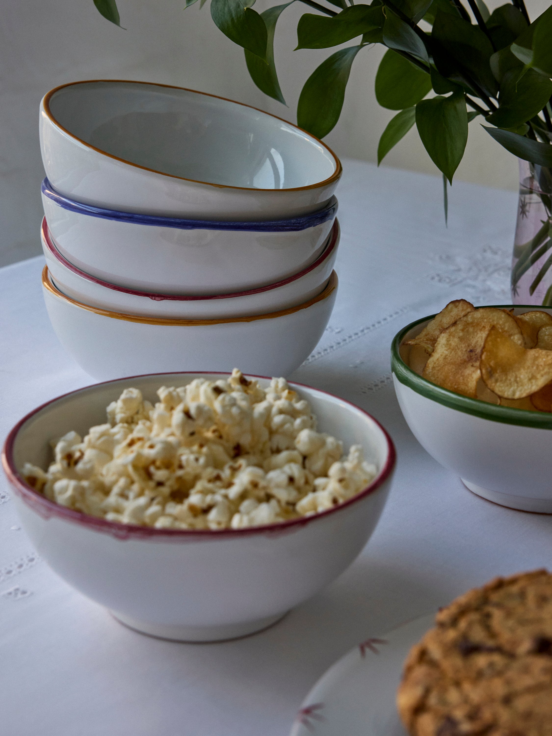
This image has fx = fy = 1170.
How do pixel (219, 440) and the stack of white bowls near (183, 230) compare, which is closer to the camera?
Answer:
pixel (219, 440)
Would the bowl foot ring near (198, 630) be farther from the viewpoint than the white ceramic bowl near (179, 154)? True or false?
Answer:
false
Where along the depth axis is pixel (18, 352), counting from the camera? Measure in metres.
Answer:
0.608
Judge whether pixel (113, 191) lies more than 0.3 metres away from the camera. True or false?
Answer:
true
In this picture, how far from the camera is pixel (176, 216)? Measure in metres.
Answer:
0.494
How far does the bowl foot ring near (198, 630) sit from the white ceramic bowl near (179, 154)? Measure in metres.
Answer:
0.315
